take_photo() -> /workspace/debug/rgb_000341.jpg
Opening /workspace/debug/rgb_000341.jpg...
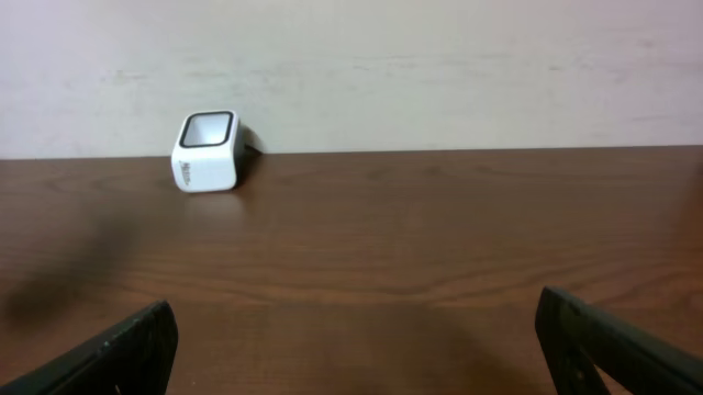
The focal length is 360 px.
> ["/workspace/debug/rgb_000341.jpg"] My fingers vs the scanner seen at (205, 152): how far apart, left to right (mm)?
left by 195 mm
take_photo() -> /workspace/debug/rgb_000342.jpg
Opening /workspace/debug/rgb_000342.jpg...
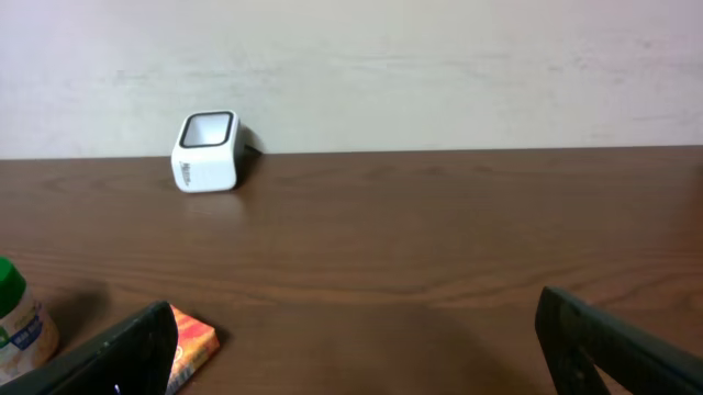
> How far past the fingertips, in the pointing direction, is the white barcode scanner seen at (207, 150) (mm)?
~391 mm
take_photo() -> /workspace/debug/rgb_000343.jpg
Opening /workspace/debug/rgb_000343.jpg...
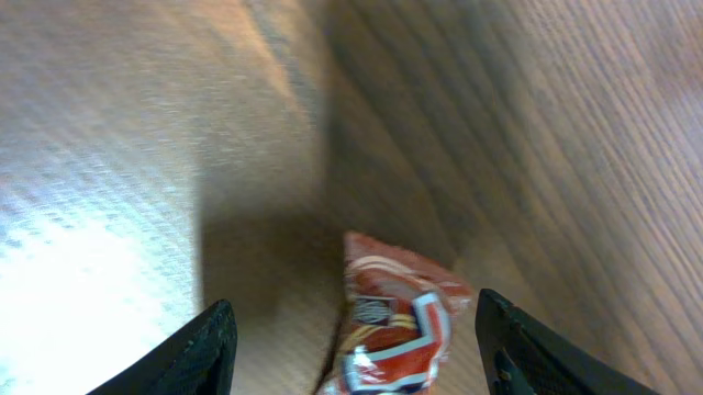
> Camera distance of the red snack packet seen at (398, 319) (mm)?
~104 mm
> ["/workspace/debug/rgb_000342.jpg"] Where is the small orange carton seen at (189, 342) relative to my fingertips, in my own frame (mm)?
left by 117 mm, down by 135 mm and forward by 119 mm
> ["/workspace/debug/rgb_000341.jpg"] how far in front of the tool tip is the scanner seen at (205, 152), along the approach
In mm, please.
~388 mm
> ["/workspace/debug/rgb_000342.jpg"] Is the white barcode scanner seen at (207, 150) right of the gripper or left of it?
left
